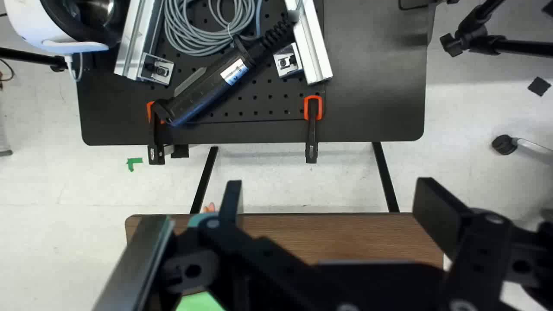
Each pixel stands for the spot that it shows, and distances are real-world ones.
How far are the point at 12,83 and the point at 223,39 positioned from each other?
1513 millimetres

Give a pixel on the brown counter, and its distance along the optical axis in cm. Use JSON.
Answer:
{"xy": [336, 237], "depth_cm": 60.8}

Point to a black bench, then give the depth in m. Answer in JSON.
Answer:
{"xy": [374, 77], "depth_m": 0.531}

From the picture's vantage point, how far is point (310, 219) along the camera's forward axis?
61.0 cm

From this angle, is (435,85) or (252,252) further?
(435,85)

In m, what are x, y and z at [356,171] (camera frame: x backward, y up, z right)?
(-1.346, -0.061, 0.332)

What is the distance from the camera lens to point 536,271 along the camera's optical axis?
113 mm

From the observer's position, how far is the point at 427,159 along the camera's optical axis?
1314 millimetres

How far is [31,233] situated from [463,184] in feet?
6.717

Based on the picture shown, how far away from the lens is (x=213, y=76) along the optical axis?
51.3 cm

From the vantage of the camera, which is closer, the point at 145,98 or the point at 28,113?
the point at 145,98

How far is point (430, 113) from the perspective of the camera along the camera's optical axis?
4.214 feet

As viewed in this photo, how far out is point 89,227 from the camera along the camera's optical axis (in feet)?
5.112

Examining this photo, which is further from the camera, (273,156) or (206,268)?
(273,156)

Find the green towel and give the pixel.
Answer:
(198, 303)

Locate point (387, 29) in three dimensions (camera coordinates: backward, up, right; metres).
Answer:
(-0.516, 0.208, 0.178)

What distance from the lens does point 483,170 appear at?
128.7 centimetres

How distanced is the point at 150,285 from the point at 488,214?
12.0cm

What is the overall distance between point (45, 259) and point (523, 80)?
231.0 cm

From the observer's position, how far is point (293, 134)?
0.563 meters
